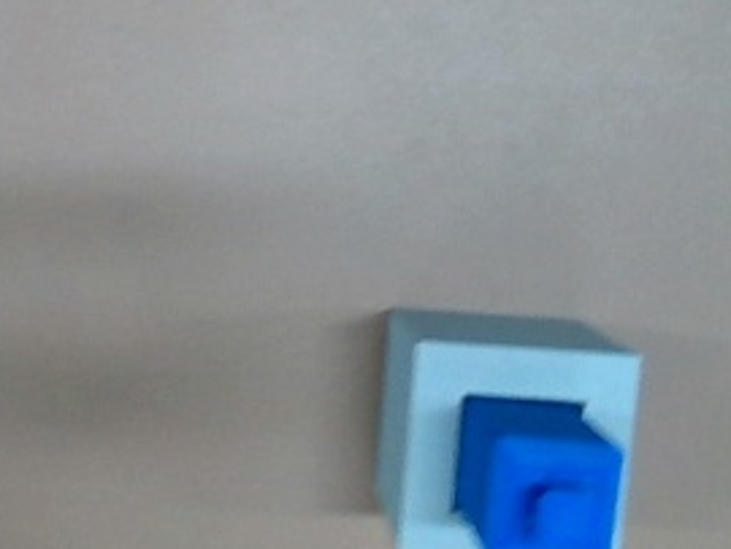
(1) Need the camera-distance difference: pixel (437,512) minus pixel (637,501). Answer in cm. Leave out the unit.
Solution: -9.0
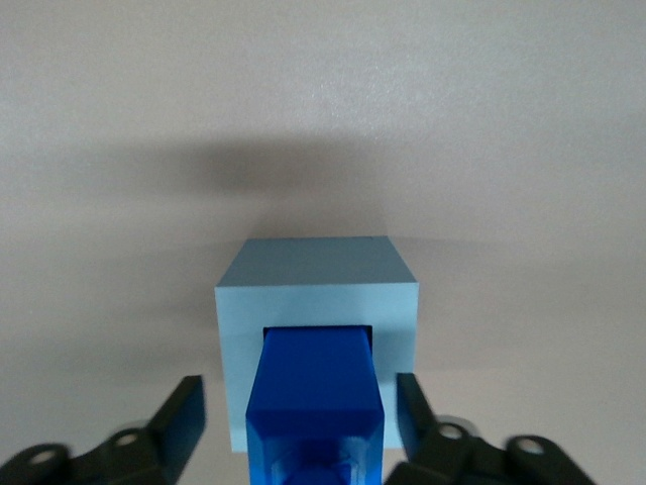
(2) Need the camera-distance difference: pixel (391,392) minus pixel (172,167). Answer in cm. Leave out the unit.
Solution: -4.7
